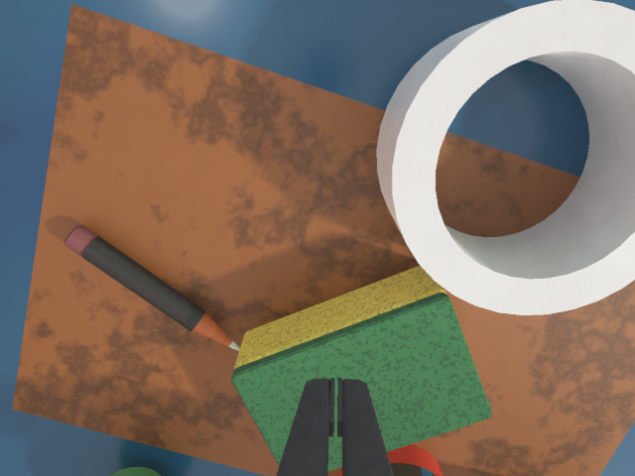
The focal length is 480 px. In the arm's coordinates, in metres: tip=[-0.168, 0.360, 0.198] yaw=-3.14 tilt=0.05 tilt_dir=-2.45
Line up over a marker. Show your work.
Marker: pixel (145, 284)
Where the gripper would land: (329, 239)
Gap right in the image ≈ -0.083 m
Gap up in the image ≈ -0.018 m
Image right, in the arm's axes = (cos(yaw), sin(yaw)) = (cos(-3.14), sin(-3.14)) = (-1.000, -0.002)
Image up, in the arm's axes = (-sin(yaw), cos(yaw)) = (0.002, -1.000)
Move = gap right × image right + gap up × image up = -0.083 × (-1.000, -0.002) + (-0.018) × (0.002, -1.000) = (0.083, 0.018) m
New position = tip + move = (-0.168, 0.360) + (0.083, 0.018) = (-0.085, 0.378) m
Length of the move = √(0.083² + 0.018²) = 0.085 m
Lined up to begin with (within 0.02 m)? 0.085 ≥ 0.02, so no
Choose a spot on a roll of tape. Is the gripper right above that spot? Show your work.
Roll of tape: pixel (615, 183)
Where the gripper would land: (329, 239)
Gap right in the image ≈ 0.109 m
Gap up in the image ≈ 0.032 m
Image right, in the arm's axes = (cos(yaw), sin(yaw)) = (cos(-3.14), sin(-3.14)) = (-1.000, -0.002)
Image up, in the arm's axes = (-sin(yaw), cos(yaw)) = (0.002, -1.000)
Move = gap right × image right + gap up × image up = 0.109 × (-1.000, -0.002) + 0.032 × (0.002, -1.000) = (-0.109, -0.032) m
New position = tip + move = (-0.168, 0.360) + (-0.109, -0.032) = (-0.277, 0.328) m
Length of the move = √((-0.109)² + (-0.032)²) = 0.114 m
Lined up (within 0.02 m)? 0.114 ≥ 0.02, so no
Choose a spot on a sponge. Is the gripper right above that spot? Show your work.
Sponge: pixel (373, 347)
Where the gripper would land: (329, 239)
Gap right in the image ≈ 0.017 m
Gap up in the image ≈ -0.033 m
Image right, in the arm's axes = (cos(yaw), sin(yaw)) = (cos(-3.14), sin(-3.14)) = (-1.000, -0.002)
Image up, in the arm's axes = (-sin(yaw), cos(yaw)) = (0.002, -1.000)
Move = gap right × image right + gap up × image up = 0.017 × (-1.000, -0.002) + (-0.033) × (0.002, -1.000) = (-0.017, 0.033) m
New position = tip + move = (-0.168, 0.360) + (-0.017, 0.033) = (-0.185, 0.393) m
Length of the move = √((-0.017)² + 0.033²) = 0.037 m
Lined up (within 0.02 m)? 0.037 ≥ 0.02, so no
